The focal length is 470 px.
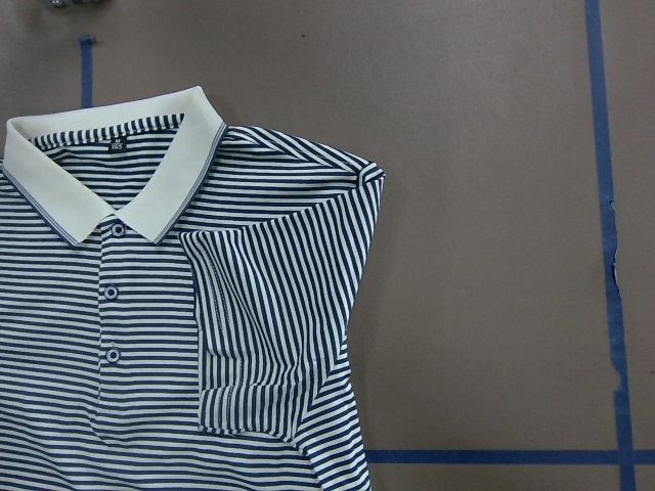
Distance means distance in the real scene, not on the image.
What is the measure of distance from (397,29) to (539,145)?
0.140m

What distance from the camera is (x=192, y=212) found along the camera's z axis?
0.374 meters

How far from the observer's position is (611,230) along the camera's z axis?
335mm

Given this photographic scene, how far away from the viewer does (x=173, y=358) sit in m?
0.367

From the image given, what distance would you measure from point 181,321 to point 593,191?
321mm

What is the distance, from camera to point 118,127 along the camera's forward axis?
1.253ft

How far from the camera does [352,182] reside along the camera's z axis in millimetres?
354

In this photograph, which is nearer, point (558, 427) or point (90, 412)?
point (558, 427)

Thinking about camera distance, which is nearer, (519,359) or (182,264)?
(519,359)

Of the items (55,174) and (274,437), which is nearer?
(274,437)

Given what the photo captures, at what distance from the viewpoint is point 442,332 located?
0.346m

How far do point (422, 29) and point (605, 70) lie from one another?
137mm

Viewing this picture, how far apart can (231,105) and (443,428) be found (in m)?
0.295

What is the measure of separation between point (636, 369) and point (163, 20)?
44.9cm

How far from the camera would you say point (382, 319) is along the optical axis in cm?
35.3

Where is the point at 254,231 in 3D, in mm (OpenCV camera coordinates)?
(-58, -10, 367)

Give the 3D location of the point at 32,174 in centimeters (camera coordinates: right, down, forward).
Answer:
(-24.1, -5.7, 38.3)

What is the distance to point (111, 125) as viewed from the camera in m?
0.383

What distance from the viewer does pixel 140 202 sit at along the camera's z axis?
379 mm

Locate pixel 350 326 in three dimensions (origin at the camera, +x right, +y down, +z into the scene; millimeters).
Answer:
(16, 62, 355)

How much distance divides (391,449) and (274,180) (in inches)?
8.61
